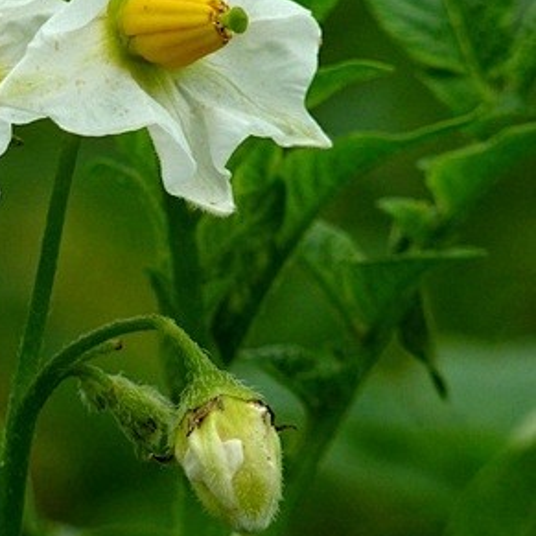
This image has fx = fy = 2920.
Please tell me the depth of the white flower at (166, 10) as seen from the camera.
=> Approx. 22.6cm.
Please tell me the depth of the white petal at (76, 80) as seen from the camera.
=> Approx. 22.1cm.
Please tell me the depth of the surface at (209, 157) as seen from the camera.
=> Approx. 22.6cm.
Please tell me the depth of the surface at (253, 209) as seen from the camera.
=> Approx. 24.9cm.
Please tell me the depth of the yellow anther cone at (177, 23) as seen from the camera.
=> Approx. 22.5cm.
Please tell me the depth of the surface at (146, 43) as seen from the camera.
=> Approx. 22.6cm.
